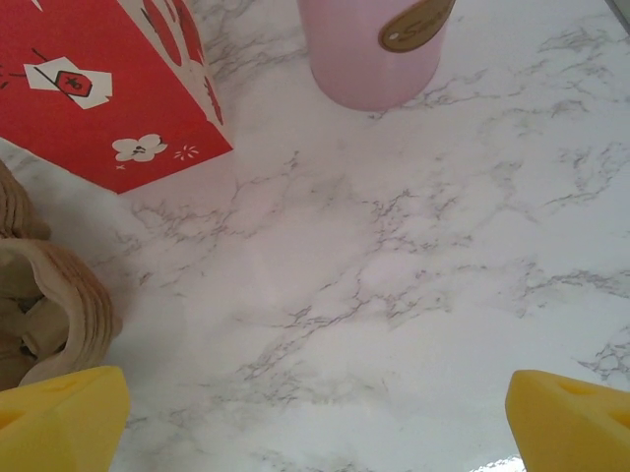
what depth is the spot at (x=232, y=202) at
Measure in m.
about 0.312 m

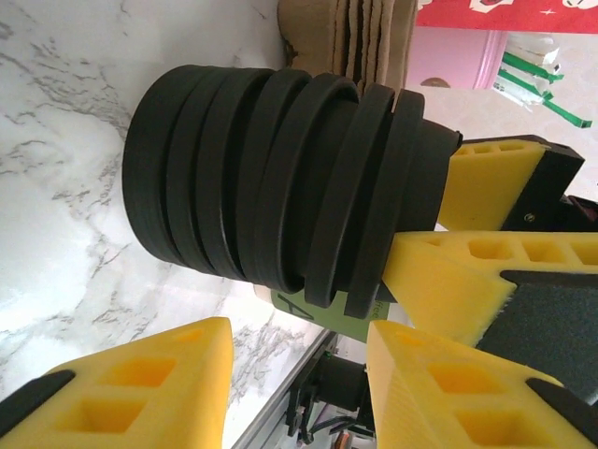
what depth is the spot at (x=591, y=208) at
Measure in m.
about 0.165 m

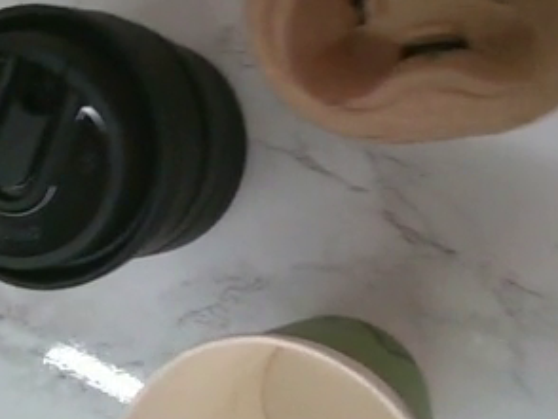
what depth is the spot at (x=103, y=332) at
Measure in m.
about 0.317 m

